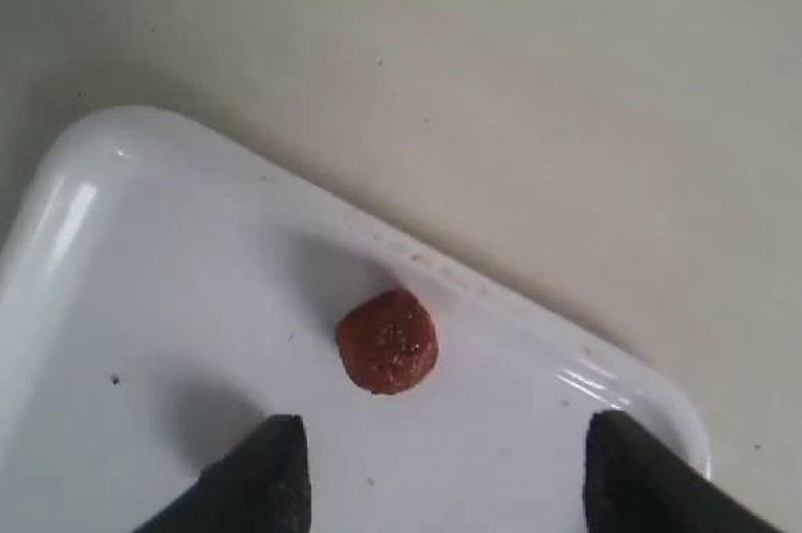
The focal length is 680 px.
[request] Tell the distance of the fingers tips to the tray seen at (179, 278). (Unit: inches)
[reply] Estimated at 4.2 in.
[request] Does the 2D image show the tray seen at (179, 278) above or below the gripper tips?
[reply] The tray seen at (179, 278) appears above the gripper tips in the 2D image.
